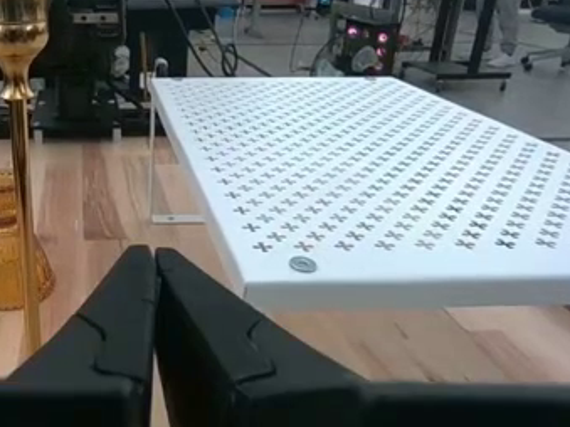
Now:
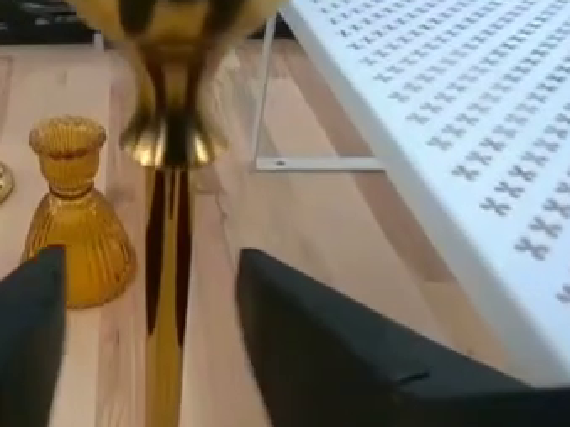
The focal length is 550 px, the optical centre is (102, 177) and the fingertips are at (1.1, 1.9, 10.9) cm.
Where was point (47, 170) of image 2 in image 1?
out of view
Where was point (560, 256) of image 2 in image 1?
[264, 230]
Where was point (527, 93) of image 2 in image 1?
[293, 155]
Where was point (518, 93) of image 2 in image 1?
[288, 156]
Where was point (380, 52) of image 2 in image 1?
[210, 134]
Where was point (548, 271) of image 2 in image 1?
[254, 236]
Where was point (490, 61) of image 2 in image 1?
[279, 140]
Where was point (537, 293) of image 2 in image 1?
[242, 244]
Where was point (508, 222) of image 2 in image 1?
[245, 216]
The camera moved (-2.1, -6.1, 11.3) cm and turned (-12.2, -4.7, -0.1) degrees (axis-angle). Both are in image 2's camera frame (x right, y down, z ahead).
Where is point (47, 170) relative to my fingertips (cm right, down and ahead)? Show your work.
Match in image 1: out of view, so can't triangulate
Depth ≈ 27.4 cm
Right of the camera = (x − centre x) × depth ÷ focal length = (47 − 102) × 27.4 ÷ 550 = -2.7 cm
Down from the camera = (y − centre y) × depth ÷ focal length = (170 − 177) × 27.4 ÷ 550 = -0.3 cm
Offset = (right, down, depth) − fingertips = (-2.7, -0.3, 27.4) − (1.1, 1.9, 10.9) = (-3.8, -2.2, 16.5) cm
Would the fingertips close on that exact spot? no
